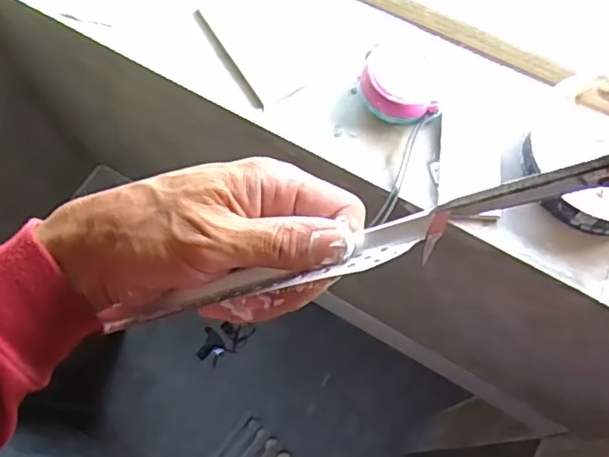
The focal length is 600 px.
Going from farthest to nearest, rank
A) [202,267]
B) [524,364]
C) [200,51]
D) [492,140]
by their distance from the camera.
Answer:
[524,364], [200,51], [492,140], [202,267]

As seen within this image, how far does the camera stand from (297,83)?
0.62 meters

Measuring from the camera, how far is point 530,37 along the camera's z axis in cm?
84.8

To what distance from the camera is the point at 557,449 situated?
3.356 feet

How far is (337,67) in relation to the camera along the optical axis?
622 millimetres

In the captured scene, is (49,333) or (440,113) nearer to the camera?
(49,333)

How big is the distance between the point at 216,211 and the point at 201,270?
0.03 meters

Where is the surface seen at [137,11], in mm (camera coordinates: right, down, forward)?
(-184, -239, 663)

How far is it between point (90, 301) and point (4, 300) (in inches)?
1.38

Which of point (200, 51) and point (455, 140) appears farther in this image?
point (200, 51)

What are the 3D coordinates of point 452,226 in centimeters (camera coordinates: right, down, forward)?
(14.0, -0.2, 55.8)

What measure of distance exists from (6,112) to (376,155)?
2.112ft

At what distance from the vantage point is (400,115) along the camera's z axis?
0.56 m

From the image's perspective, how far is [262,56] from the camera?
0.63 metres

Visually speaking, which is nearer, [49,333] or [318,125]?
[49,333]

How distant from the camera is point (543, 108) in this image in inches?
22.17

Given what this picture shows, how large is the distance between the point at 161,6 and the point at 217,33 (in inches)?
3.06

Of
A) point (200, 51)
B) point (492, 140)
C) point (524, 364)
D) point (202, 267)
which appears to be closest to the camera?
point (202, 267)

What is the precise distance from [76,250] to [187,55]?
1.379 ft

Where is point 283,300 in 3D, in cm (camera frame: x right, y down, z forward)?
(-0.9, 3.2, 26.3)

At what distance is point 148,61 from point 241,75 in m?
0.10

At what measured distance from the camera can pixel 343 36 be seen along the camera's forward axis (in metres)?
0.64

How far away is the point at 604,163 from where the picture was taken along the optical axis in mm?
197
